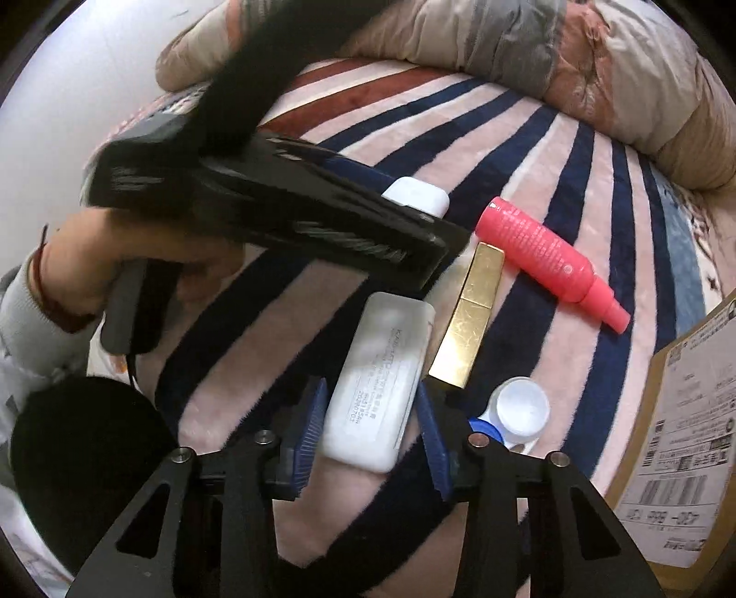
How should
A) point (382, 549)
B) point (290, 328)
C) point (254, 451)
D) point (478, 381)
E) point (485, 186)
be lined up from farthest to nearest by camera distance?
point (485, 186), point (290, 328), point (478, 381), point (382, 549), point (254, 451)

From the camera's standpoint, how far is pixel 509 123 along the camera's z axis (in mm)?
269

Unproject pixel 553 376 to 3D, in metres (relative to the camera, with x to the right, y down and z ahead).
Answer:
(0.101, 0.034, 0.127)

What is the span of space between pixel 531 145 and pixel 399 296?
0.28 m

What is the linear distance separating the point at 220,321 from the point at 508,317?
0.554 feet

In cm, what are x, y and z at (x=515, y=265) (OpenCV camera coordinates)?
(9.5, -3.1, 16.3)

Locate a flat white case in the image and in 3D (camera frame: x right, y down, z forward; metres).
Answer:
(380, 382), at (0.006, 0.029, 0.116)

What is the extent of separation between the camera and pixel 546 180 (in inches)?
8.15

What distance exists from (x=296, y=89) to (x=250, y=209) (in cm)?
43.0

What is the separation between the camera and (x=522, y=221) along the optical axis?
144 millimetres

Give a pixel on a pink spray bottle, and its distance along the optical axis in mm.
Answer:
[548, 260], 137 mm

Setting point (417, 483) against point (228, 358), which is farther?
point (228, 358)

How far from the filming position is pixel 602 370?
124 mm

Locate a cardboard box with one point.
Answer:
(681,437)

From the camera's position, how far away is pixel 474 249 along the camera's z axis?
0.559 ft

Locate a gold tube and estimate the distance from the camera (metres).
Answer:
(469, 318), 0.133 metres

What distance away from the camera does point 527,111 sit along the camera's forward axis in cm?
29.9

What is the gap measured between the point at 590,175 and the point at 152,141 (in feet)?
1.23

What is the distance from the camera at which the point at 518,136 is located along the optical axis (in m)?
0.25

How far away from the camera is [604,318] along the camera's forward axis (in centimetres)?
12.8

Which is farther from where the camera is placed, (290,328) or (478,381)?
(290,328)
